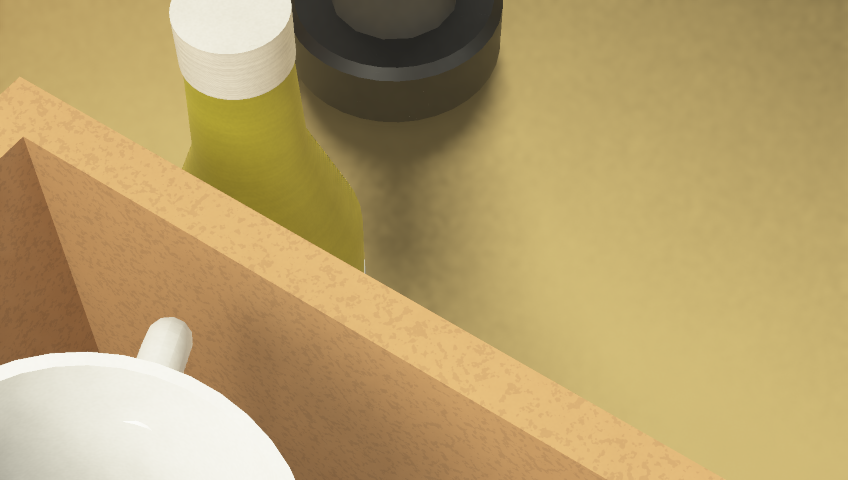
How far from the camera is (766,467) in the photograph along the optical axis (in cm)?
54.0

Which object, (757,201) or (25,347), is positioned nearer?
(25,347)

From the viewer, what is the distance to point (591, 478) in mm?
301

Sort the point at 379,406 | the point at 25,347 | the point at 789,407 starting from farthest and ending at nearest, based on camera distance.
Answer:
1. the point at 789,407
2. the point at 25,347
3. the point at 379,406

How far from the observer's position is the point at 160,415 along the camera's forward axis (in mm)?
278

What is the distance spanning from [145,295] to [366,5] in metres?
0.256

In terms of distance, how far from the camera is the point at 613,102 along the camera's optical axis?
0.640m

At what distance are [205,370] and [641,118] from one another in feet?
0.994

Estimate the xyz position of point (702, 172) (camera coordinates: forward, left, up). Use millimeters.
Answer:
(619, -119, 29)

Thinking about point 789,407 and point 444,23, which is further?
point 444,23

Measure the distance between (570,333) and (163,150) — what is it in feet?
0.633

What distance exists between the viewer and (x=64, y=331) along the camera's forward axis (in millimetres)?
408

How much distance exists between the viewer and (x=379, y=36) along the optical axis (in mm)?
613

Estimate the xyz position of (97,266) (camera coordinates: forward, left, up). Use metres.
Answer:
(0.381, 0.086, -0.007)

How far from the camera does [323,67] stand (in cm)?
61.4

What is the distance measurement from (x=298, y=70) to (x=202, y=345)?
281mm

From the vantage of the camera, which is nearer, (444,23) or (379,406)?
(379,406)

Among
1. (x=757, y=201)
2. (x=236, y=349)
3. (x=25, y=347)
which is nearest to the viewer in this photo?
(x=236, y=349)

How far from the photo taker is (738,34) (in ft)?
2.177

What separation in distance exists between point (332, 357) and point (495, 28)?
31.6 cm

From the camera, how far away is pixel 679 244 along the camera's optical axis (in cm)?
59.7

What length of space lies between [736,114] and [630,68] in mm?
52

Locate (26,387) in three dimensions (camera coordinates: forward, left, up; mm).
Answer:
(266, 73, -27)
